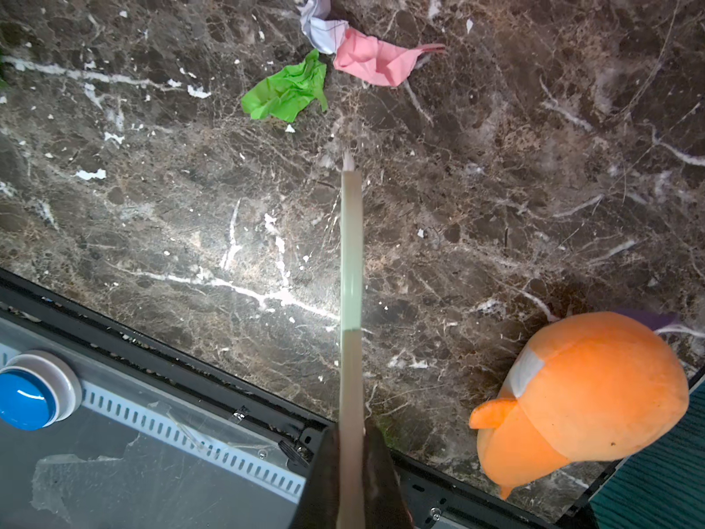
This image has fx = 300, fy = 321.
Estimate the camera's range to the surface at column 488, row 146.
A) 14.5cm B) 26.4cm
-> B)
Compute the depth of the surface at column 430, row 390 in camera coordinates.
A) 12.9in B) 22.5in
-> A)
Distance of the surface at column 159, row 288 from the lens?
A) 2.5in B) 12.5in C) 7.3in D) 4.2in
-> B)
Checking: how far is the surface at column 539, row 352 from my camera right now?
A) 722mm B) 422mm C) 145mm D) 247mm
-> D)
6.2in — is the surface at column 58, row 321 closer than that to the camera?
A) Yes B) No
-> B)
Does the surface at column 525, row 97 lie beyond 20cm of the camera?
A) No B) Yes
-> B)
